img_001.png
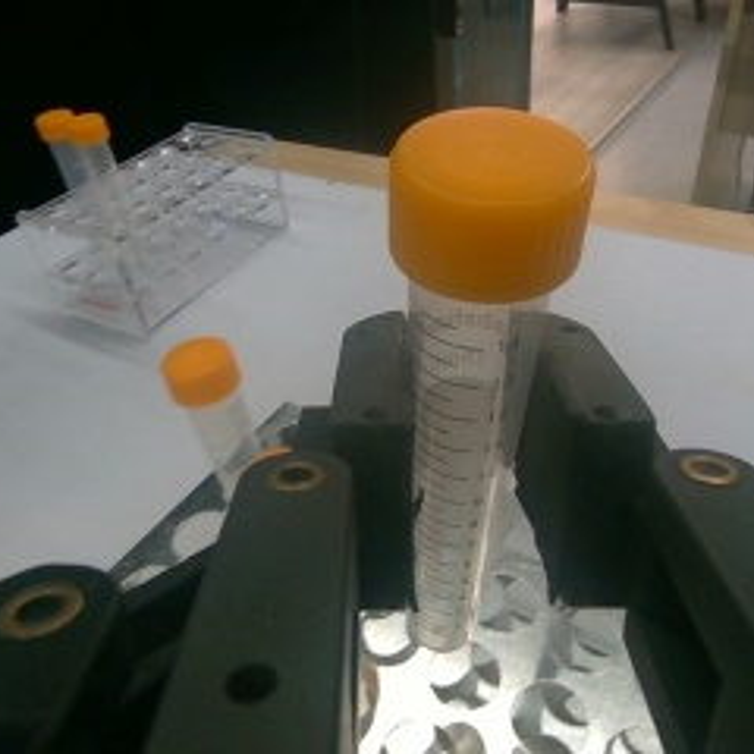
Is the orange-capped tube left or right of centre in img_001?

right

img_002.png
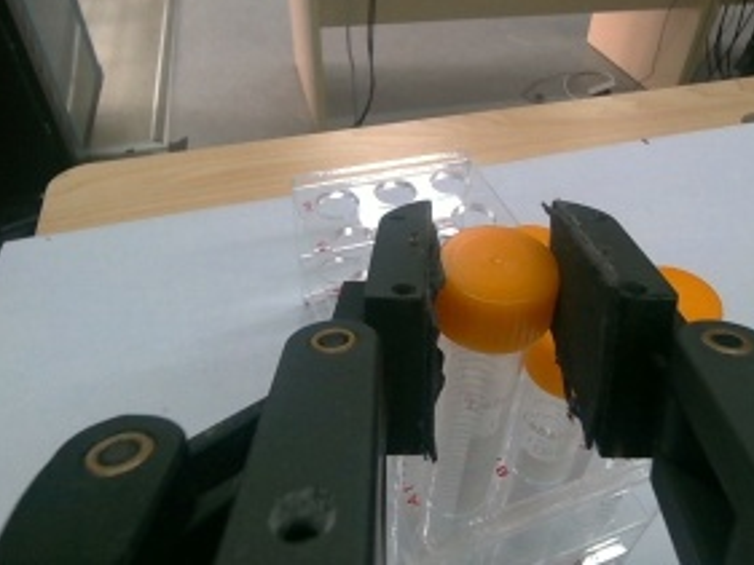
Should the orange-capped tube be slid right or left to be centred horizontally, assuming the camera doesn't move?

left

